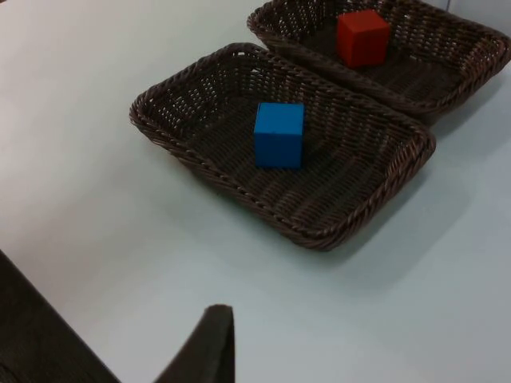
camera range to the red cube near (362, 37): 60.5 cm.
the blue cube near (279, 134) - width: 4.9 cm.
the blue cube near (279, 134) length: 7.0 cm.
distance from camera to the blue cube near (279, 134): 49.9 cm.
